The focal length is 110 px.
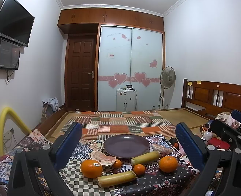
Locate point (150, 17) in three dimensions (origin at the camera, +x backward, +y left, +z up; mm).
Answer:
(-2155, -694, 1935)

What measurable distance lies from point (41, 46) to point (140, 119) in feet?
6.61

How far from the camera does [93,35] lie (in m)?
2.65

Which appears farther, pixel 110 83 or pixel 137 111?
pixel 110 83

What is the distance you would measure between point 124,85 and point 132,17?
5.340 feet

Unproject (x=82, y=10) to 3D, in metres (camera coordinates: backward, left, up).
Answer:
(-1.900, 0.940, 1.980)

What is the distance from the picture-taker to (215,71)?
1.05 m

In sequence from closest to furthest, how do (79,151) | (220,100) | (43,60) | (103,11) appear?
(79,151), (220,100), (43,60), (103,11)

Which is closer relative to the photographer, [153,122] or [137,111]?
[153,122]

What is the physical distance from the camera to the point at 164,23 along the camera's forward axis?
2196mm

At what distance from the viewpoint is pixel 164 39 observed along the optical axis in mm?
2286

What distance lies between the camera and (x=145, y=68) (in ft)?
7.80

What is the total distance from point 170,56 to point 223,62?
136.2 centimetres

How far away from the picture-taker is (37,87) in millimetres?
1546

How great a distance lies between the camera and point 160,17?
218.3 cm

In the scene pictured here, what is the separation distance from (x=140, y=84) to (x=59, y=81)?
80.09 inches

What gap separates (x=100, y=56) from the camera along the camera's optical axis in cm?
222.9
